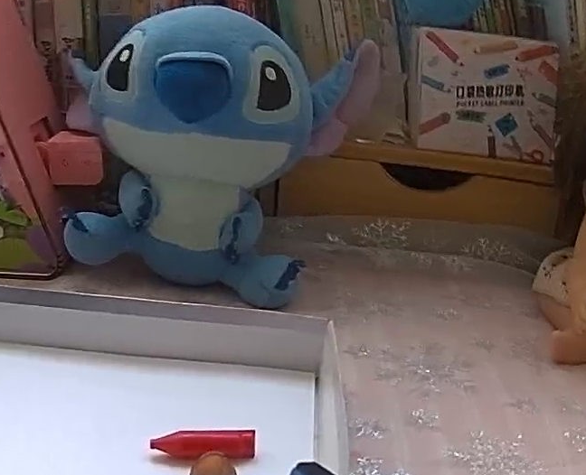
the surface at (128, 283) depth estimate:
447 mm.
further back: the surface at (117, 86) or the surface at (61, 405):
The surface at (117, 86).
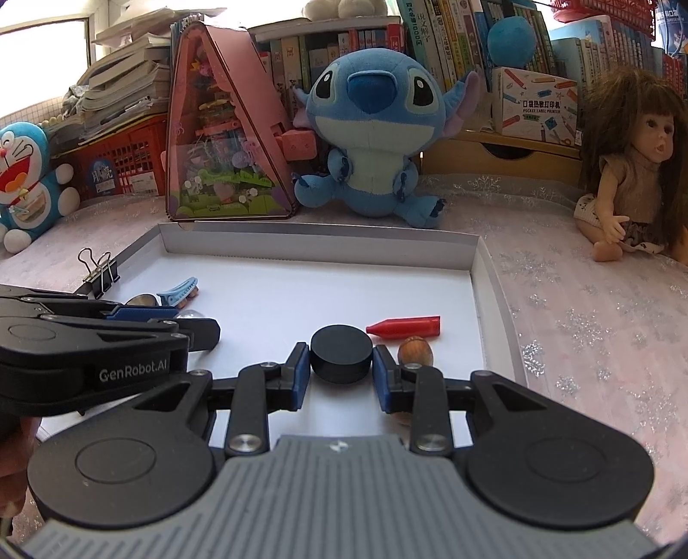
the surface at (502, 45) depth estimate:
303 mm.
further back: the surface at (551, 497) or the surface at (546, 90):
The surface at (546, 90).
